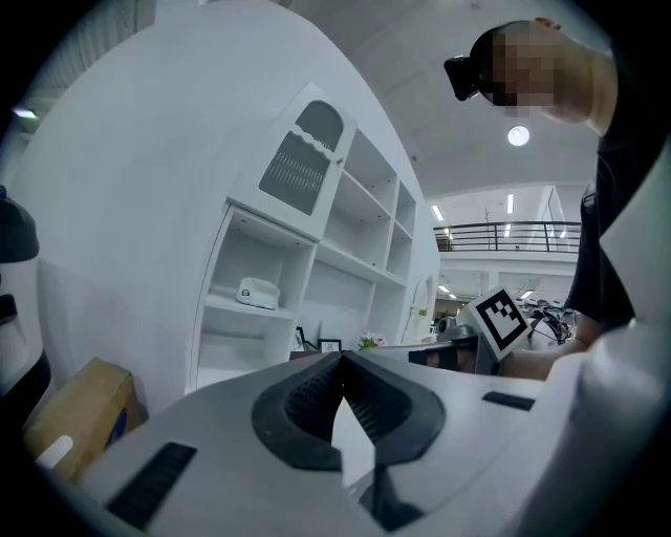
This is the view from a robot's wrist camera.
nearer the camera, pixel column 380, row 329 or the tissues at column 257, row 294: The tissues at column 257, row 294.
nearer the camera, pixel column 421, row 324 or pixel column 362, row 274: Pixel column 362, row 274.
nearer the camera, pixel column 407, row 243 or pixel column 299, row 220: Pixel column 299, row 220.
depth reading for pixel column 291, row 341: 46.5 cm.
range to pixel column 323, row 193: 50.5 cm.
